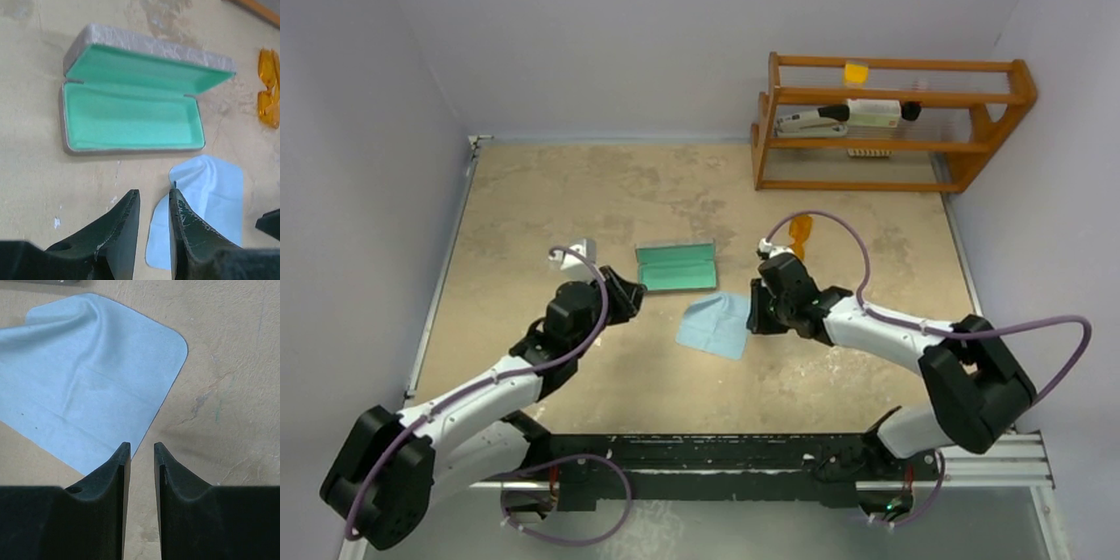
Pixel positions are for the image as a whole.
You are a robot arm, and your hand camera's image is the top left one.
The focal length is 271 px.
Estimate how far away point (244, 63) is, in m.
0.440
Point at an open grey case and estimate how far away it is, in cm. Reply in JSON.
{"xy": [131, 112], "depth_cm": 28.5}
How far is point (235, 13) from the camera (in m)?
0.457
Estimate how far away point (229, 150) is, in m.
0.367
